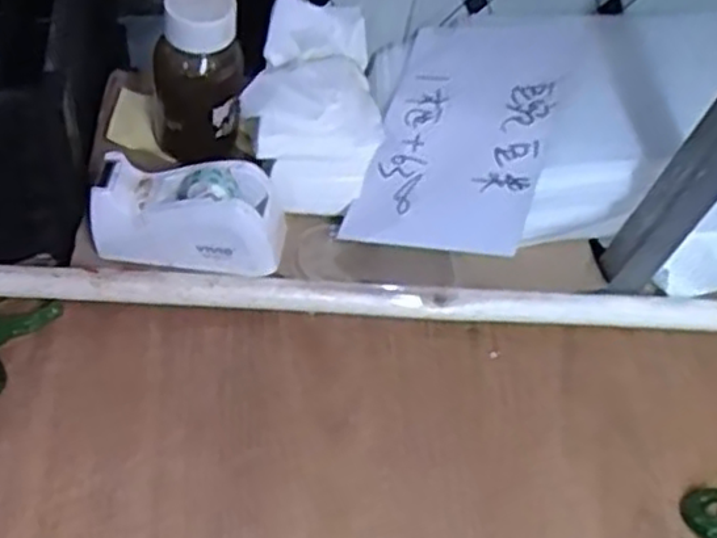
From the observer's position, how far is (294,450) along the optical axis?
1.921ft

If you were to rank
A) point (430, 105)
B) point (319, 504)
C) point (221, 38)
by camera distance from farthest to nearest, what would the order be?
point (430, 105), point (221, 38), point (319, 504)

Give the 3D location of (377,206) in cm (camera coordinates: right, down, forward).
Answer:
(1.3, -4.8, 66.8)

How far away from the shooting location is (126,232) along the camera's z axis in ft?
2.05

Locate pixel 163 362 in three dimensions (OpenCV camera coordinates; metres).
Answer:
(-0.142, 0.069, 0.600)

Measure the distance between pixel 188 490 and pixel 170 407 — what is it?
0.198 ft

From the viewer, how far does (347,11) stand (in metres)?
0.72

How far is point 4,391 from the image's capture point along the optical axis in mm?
573

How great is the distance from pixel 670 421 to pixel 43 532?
0.46 m

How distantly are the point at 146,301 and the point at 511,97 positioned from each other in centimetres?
32.1

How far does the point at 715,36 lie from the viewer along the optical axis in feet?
2.59

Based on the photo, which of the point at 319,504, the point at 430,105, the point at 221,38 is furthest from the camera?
the point at 430,105

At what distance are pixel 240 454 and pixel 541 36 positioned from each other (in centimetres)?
40.9

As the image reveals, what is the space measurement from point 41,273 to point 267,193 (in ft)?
0.60

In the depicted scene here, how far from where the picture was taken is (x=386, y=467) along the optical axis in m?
0.60

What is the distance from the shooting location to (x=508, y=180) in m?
0.64

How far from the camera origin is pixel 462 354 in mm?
659

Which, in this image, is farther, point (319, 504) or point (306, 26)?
point (306, 26)

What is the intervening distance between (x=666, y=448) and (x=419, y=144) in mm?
290

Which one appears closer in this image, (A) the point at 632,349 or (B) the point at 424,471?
(B) the point at 424,471

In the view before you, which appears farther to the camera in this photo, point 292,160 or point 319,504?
point 292,160

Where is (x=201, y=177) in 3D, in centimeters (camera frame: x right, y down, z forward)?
(-11.4, -6.6, 60.2)

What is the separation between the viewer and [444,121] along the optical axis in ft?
2.29
